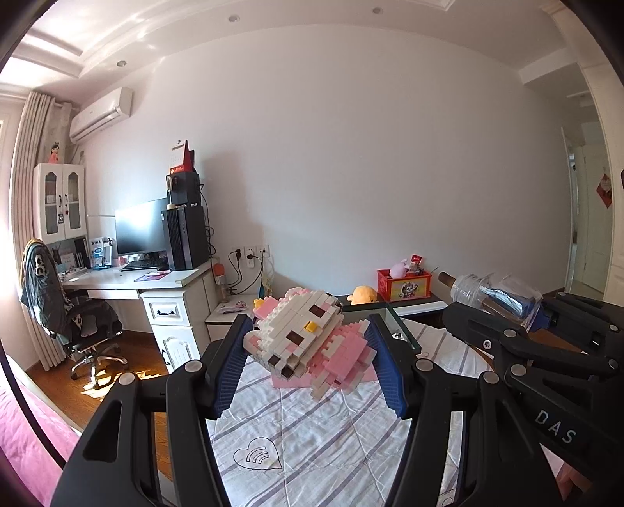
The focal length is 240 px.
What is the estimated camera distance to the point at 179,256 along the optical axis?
1.255 m

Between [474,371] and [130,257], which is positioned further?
[130,257]

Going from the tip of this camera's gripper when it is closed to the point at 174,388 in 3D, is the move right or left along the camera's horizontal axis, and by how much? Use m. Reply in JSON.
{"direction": "left", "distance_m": 0.041}

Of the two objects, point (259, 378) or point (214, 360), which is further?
point (259, 378)

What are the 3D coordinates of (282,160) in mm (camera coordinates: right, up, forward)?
(-157, 629, 1490)

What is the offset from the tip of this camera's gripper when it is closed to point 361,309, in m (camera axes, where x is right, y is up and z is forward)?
(0.144, -0.105, 0.479)

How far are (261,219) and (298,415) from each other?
4.457 ft

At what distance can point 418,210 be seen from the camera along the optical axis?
1.542 metres

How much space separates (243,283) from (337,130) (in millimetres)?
1226

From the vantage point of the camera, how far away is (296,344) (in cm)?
9.1

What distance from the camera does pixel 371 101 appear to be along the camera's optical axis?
1.408 m

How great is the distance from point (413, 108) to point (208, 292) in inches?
75.83

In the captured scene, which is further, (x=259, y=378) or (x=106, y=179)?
(x=106, y=179)

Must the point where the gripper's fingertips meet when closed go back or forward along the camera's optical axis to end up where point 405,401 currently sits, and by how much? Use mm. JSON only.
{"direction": "back", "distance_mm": 70}

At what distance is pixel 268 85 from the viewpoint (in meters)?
1.387

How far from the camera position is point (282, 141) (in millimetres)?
1467

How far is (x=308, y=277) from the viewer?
5.325ft

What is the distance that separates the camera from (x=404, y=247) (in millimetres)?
1587

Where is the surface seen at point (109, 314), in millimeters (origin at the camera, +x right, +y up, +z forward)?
(-1442, -424, 1276)

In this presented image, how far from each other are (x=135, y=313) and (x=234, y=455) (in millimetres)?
2087

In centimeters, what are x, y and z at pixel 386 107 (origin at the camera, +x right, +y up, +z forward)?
(57.2, 107.1, 141.2)

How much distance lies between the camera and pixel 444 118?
1411 mm

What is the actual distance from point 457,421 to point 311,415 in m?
0.233

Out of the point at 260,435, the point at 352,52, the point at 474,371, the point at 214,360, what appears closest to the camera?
the point at 214,360

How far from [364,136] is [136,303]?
226.5 centimetres

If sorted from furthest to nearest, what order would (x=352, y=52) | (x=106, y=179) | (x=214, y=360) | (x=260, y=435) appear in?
(x=106, y=179) → (x=352, y=52) → (x=260, y=435) → (x=214, y=360)

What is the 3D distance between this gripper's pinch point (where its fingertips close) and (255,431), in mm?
286
